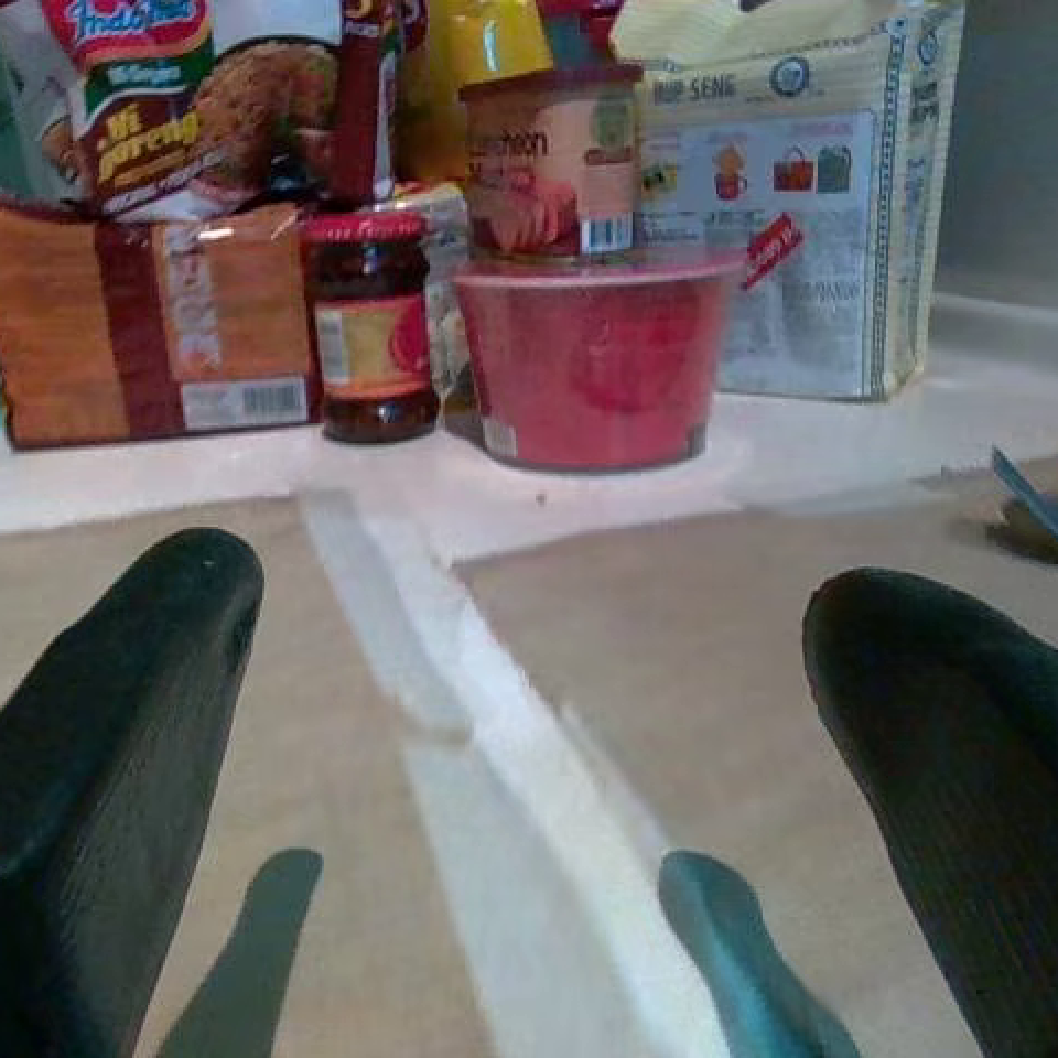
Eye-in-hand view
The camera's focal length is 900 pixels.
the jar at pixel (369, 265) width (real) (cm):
5.3
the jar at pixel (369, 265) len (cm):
10.6
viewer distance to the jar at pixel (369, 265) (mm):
413
